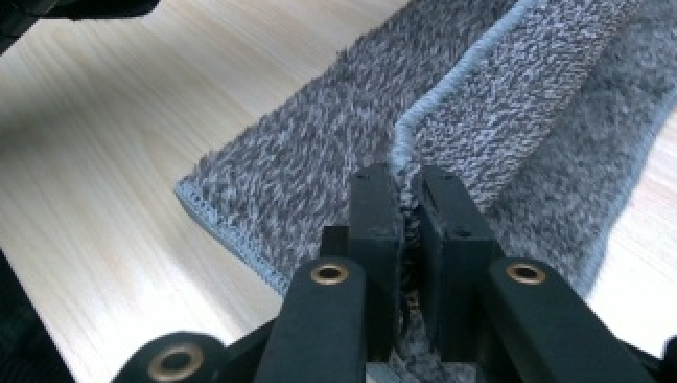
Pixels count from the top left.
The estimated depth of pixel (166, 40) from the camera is 0.241 m.
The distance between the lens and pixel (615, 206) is 0.159 m.
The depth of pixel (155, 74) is 0.227 m.
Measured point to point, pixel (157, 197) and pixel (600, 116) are 0.183 m apart.
